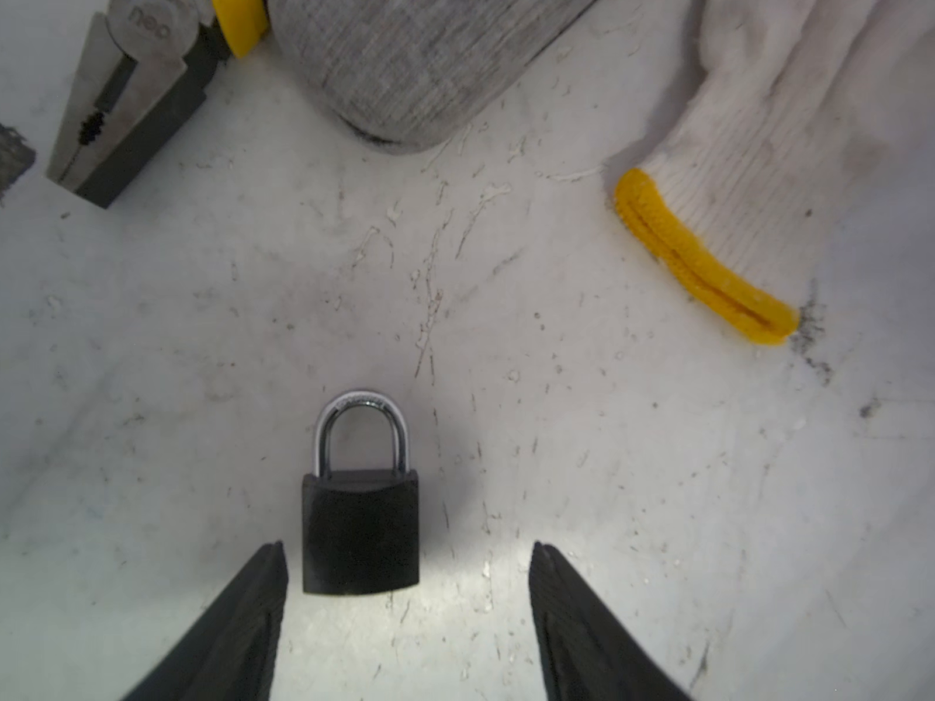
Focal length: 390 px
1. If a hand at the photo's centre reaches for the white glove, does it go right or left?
Right
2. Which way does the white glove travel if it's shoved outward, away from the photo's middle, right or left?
Right
